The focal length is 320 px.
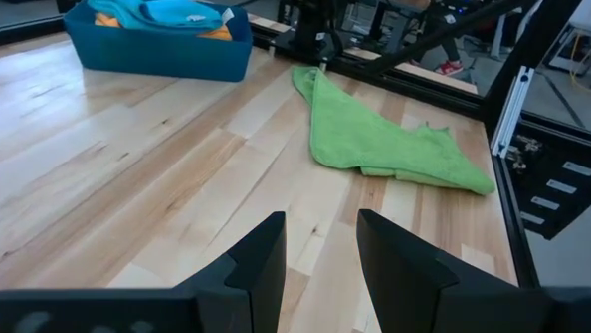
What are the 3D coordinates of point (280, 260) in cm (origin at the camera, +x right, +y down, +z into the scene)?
(-0.4, 2.5, 8.5)

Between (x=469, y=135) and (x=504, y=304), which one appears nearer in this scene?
(x=504, y=304)

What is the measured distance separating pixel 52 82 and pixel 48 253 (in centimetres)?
28.2

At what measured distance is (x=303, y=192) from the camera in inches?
13.70

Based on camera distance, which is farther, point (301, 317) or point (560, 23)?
point (560, 23)

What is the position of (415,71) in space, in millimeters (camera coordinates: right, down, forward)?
(258, -204, 695)

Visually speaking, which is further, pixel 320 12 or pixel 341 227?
pixel 320 12

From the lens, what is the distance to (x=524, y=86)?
0.511 meters

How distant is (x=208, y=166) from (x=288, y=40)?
1.258 ft

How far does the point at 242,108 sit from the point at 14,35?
367 mm

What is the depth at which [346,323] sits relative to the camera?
0.244m

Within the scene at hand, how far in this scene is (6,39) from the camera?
46.7 cm

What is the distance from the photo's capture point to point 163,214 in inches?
11.37

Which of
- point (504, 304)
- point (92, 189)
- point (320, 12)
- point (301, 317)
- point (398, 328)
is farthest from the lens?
point (320, 12)

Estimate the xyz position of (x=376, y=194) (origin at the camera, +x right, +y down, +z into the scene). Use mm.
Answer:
(92, 32, 369)

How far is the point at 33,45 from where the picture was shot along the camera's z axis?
47.8 cm

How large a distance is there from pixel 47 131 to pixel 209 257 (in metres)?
0.241

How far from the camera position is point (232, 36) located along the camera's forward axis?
1.792 feet

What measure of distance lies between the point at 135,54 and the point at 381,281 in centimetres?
48.6

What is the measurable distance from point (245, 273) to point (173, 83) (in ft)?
1.528

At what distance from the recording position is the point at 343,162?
0.400 metres

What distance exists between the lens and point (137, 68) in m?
0.470

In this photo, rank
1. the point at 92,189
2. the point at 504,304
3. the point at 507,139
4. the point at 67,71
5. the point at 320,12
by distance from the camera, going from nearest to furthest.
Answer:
the point at 504,304
the point at 92,189
the point at 67,71
the point at 507,139
the point at 320,12
